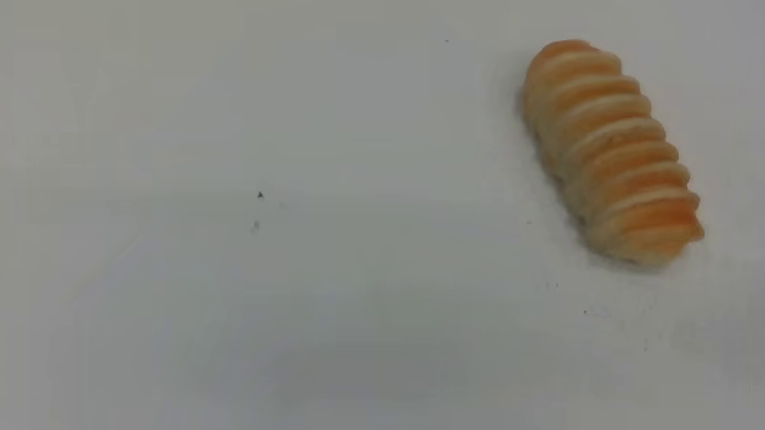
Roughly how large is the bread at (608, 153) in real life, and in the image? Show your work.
Physical size ≈ 14.6 cm
Edge pixels: (548, 46), (668, 261)
Apparent size = √((668 − 548)² + (261 − 46)²) = 246 px
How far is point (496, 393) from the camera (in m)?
0.45
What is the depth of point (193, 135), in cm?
52.5
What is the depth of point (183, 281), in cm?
48.0
